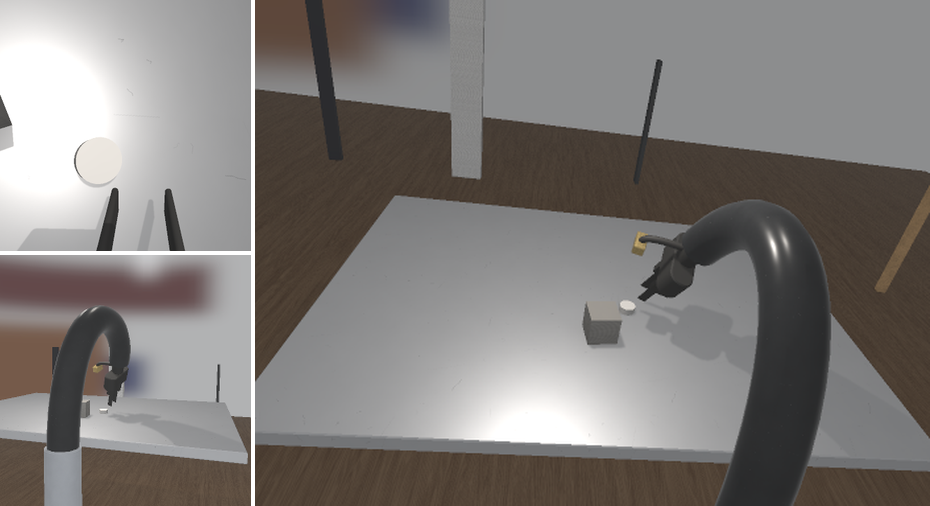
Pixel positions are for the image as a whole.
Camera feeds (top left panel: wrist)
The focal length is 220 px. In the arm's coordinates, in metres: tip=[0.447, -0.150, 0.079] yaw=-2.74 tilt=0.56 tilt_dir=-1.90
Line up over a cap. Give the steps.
Cap: pixel (97, 160)
Where the gripper would land: (123, 191)
Gap right in the image ≈ -0.025 m
Gap up in the image ≈ 0.026 m
Image right, in the arm's axes = (cos(yaw), sin(yaw)) = (cos(-2.74), sin(-2.74)) = (-0.920, -0.391)
Image up, in the arm's axes = (-sin(yaw), cos(yaw)) = (0.391, -0.920)
Move = gap right · image right + gap up · image up = -0.025 · (-0.920, -0.391) + 0.026 · (0.391, -0.920) = (0.033, -0.014) m
Goal = tip + move = (0.447, -0.150) + (0.033, -0.014) = (0.480, -0.164) m
Distance to move = √(0.033² + (-0.014)²) = 0.036 m
Lined up before the move (within 0.02 m)? 0.036 ≥ 0.02, so no
